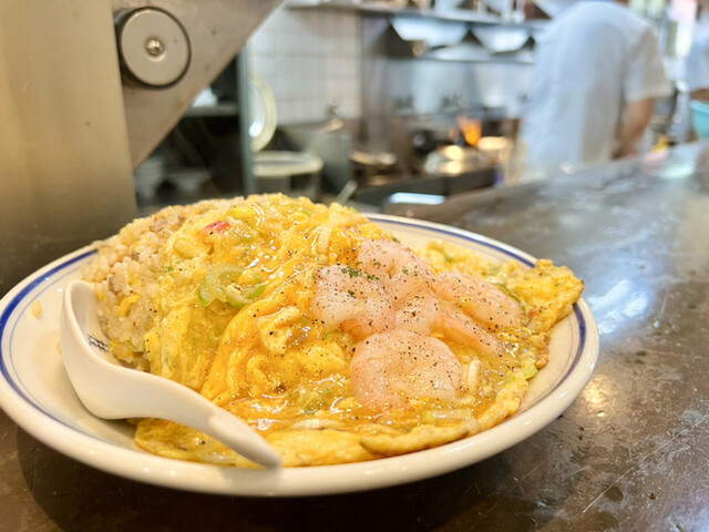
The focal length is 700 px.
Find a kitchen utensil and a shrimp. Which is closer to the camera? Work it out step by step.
Kitchen utensil: pixel (140, 387), depth ≈ 27.3 cm
Shrimp: pixel (403, 370), depth ≈ 31.9 cm
Depths: 27.3 < 31.9
Closer: kitchen utensil
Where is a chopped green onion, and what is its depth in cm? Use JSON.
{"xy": [229, 286], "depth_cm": 33.5}
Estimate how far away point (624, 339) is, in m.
0.43
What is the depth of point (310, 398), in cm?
30.7
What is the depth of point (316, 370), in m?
0.32
